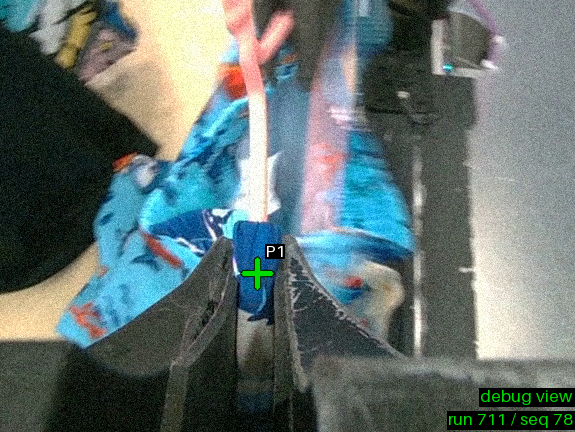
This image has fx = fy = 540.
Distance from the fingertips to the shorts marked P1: 3.1 centimeters.
